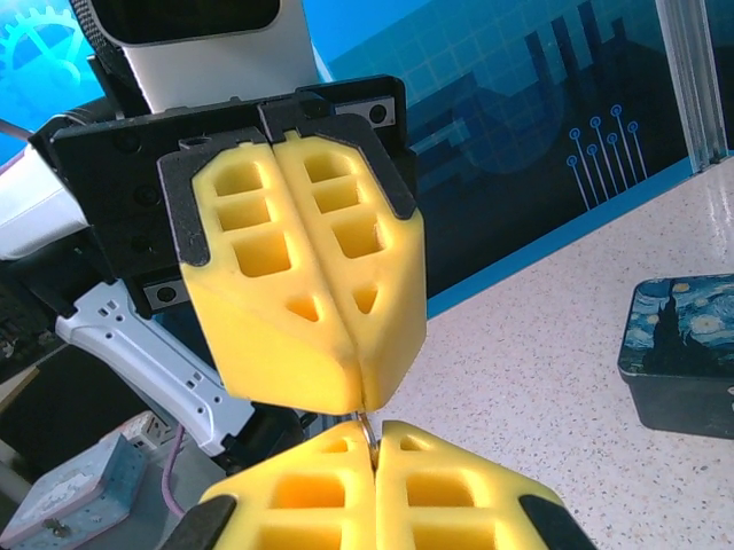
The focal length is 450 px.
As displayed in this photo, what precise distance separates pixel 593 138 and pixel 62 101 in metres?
0.815

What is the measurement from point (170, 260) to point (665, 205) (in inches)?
29.14

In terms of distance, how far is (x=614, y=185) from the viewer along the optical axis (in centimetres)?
76.8

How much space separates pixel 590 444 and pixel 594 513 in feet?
0.226

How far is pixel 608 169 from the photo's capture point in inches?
29.72

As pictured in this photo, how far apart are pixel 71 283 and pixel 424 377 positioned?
42.7 cm

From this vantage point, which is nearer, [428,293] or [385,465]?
[385,465]

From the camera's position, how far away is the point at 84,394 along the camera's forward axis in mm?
934

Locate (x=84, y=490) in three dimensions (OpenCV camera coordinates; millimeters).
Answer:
(-421, 313, 657)

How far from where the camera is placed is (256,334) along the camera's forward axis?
0.081m

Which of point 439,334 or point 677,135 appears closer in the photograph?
point 439,334

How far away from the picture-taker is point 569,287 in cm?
62.2

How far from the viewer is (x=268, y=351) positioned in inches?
3.22

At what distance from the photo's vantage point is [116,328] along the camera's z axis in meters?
0.413

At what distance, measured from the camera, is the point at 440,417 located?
53.9cm

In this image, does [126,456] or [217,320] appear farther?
[126,456]

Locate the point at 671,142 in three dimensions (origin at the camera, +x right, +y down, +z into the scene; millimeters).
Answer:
(511, -231, 750)
